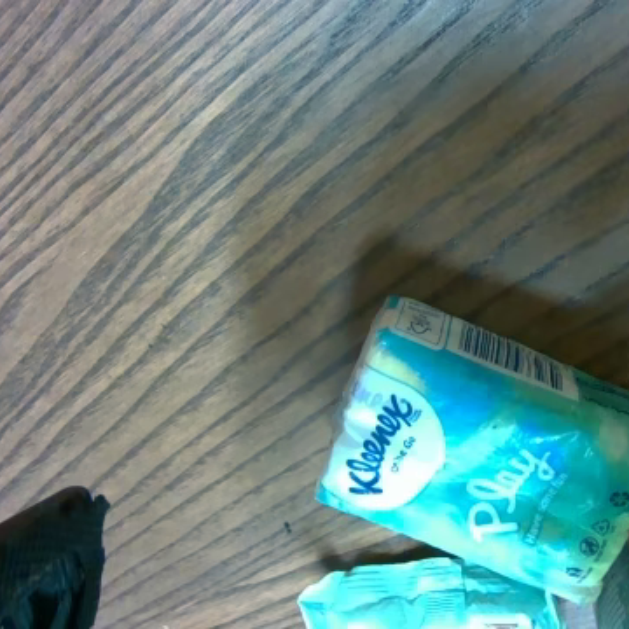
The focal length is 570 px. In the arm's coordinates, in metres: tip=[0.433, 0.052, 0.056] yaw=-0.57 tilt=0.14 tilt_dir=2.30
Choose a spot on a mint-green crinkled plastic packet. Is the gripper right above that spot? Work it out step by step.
Mint-green crinkled plastic packet: pixel (502, 456)
Going straight down, the gripper lands at: (419, 410)
Offset right in the image: about 0.020 m
Offset up in the image: about -0.010 m
Image right, in the arm's axes = (cos(yaw), sin(yaw)) = (cos(-0.57), sin(-0.57)) = (0.842, -0.540)
Image up, in the arm's axes = (-sin(yaw), cos(yaw)) = (0.540, 0.842)
Move = offset right * image right + offset up * image up = 0.020 * (0.842, -0.540) + (-0.010) * (0.540, 0.842) = (0.011, -0.019) m
New position = tip + move = (0.433, 0.052) + (0.011, -0.019) = (0.444, 0.033) m
Length of the move = sqrt(0.011^2 + (-0.019)^2) = 0.022 m
Lined up (within 0.02 m)? 0.022 >= 0.02, so no
